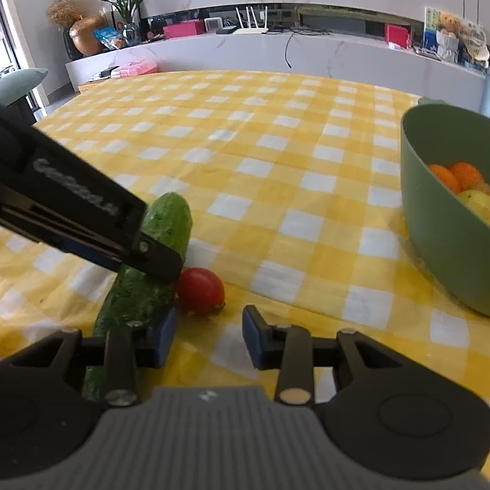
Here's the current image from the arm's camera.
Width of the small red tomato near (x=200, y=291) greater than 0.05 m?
nope

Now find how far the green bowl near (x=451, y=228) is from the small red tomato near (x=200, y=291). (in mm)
Approximately 144 mm.

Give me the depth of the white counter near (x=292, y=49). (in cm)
It's roughly 133.5 cm from the lens.

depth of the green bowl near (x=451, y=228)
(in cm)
It's roughly 11.7 cm from the lens.

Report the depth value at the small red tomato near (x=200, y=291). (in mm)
Around 165 mm.

